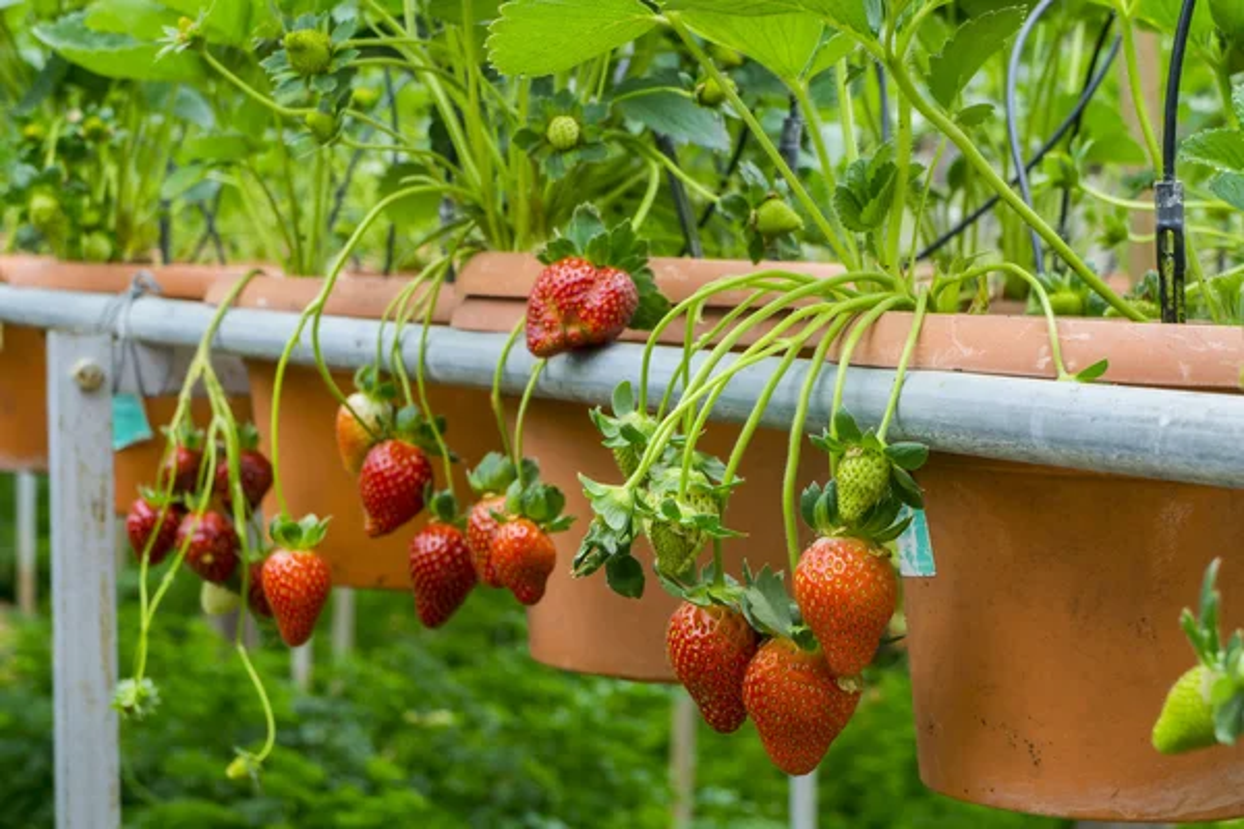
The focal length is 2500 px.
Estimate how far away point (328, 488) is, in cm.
121.3
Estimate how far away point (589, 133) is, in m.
1.064
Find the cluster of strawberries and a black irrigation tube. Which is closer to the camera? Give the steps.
Cluster of strawberries: at (803, 626), depth: about 80.2 cm
Black irrigation tube: at (1039, 152), depth: about 106.9 cm
Depths: 80.2 < 106.9
Closer: cluster of strawberries
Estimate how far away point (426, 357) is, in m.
1.073
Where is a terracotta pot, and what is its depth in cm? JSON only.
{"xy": [318, 432], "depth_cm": 121.3}
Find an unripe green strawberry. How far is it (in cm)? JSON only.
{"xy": [676, 533], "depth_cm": 80.9}
